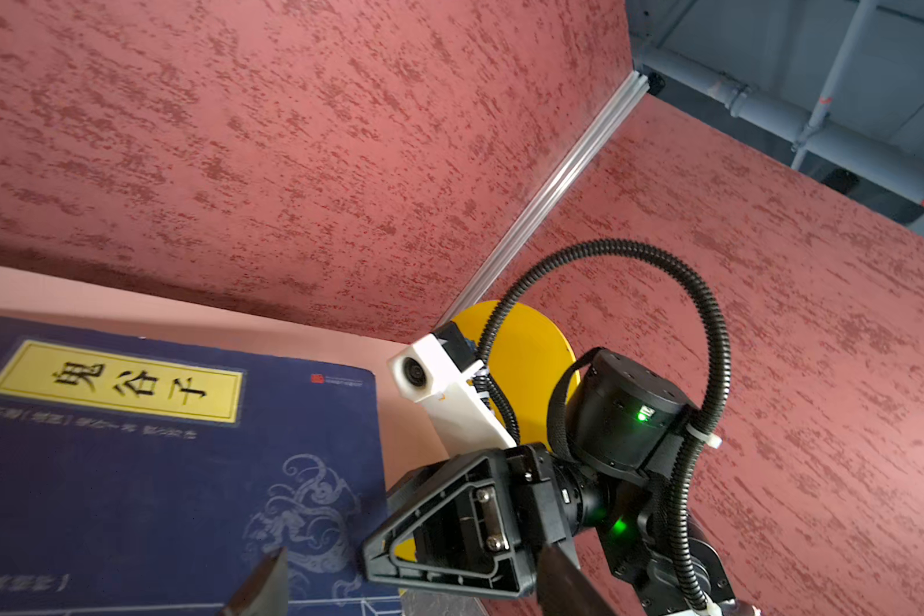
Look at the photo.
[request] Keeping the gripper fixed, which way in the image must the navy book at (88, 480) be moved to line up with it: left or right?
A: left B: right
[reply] B: right
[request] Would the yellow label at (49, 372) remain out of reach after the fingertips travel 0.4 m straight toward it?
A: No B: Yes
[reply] A: No
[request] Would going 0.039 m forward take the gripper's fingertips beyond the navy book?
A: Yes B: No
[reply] B: No
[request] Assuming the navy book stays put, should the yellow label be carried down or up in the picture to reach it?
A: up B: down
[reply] B: down
